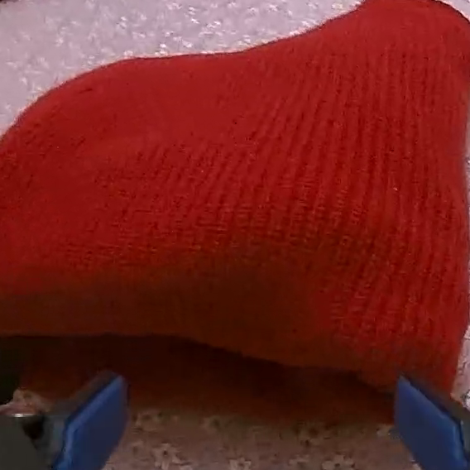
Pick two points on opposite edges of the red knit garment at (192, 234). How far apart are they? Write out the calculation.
True size: about 16.5 cm
Edges: (187, 409), (198, 54)
Size in pixels = sqrt((198 - 187)^2 + (409 - 54)^2) = 355 px
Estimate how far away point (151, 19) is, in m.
0.55
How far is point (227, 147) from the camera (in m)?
0.22
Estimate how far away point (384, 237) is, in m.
0.19
